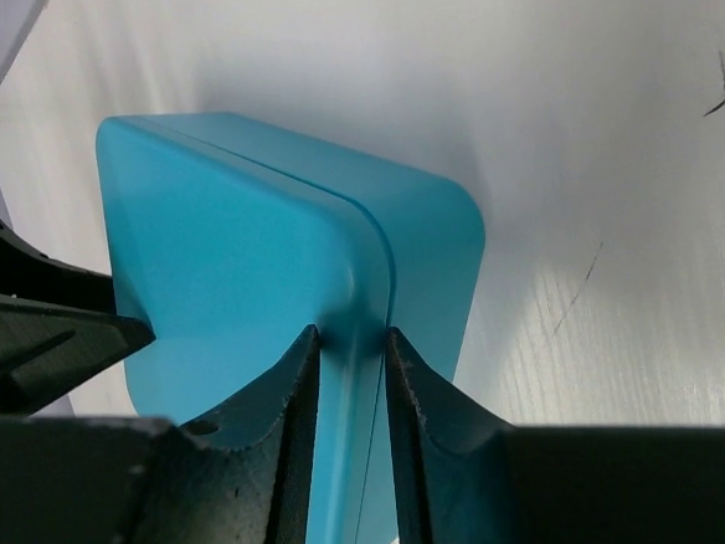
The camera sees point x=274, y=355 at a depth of 17.1 cm.
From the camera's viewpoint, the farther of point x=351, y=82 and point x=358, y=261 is point x=351, y=82.
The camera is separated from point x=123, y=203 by 23.2 cm.
